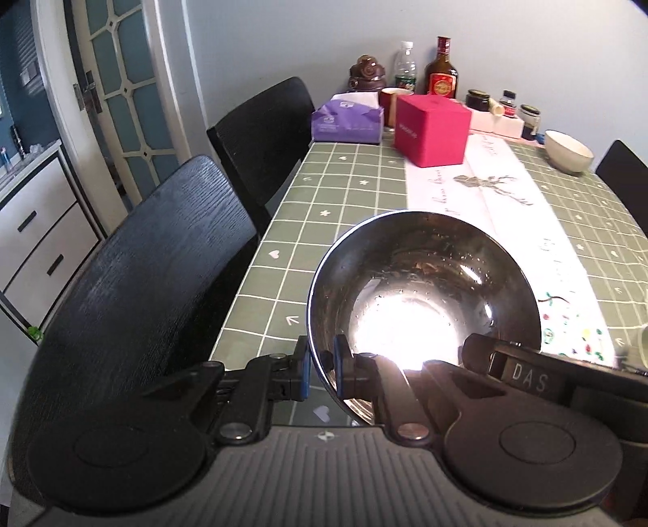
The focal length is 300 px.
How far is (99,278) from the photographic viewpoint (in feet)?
0.757

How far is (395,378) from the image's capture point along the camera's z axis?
0.087 meters

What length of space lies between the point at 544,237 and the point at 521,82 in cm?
60.3

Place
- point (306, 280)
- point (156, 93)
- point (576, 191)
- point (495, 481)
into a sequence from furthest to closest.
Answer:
point (156, 93), point (576, 191), point (306, 280), point (495, 481)

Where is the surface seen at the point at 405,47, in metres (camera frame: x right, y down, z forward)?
(0.219, -0.606, 0.632)

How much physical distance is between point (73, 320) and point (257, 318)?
0.197 metres

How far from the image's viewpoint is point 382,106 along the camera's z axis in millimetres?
645

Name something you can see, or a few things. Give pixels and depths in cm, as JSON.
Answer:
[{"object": "shiny steel bowl", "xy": [425, 283], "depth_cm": 19.3}, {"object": "cream bowl", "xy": [569, 152], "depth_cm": 50.9}, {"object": "green checked table", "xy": [324, 194], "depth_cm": 48.5}, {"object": "purple tissue box", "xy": [348, 121], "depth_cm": 59.1}, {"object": "red box", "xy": [431, 129], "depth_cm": 48.6}]

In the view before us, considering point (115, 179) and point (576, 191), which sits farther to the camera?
point (115, 179)

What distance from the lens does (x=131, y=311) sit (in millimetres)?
253

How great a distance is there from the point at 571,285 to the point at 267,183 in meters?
0.523

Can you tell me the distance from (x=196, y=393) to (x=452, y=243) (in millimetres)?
164

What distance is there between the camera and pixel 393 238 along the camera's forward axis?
0.182 meters

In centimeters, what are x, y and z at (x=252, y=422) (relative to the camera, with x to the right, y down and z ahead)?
(-1.7, 3.5, 6.3)

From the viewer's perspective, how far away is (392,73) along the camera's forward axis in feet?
2.364

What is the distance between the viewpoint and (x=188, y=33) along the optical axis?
683 mm

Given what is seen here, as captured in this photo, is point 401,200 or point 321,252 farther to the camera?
point 401,200

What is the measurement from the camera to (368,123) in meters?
0.583
